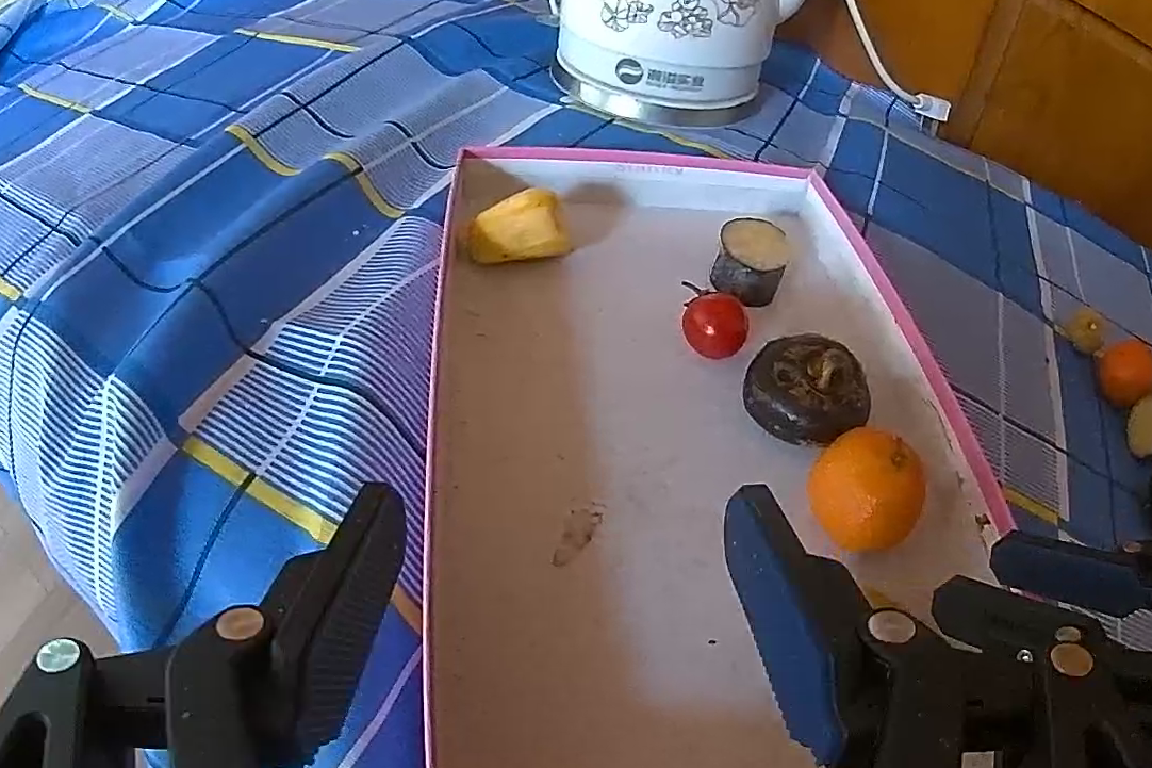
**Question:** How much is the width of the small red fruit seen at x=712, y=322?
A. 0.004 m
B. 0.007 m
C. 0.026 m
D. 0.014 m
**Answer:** C.

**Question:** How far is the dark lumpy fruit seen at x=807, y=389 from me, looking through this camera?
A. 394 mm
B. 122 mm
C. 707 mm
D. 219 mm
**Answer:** D.

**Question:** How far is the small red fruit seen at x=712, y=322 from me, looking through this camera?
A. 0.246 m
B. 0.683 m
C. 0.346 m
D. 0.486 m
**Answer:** A.

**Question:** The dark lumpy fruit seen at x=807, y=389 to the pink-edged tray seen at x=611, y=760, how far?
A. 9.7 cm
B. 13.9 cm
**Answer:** B.

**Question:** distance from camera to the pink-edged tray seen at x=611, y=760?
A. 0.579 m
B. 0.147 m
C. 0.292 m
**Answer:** B.

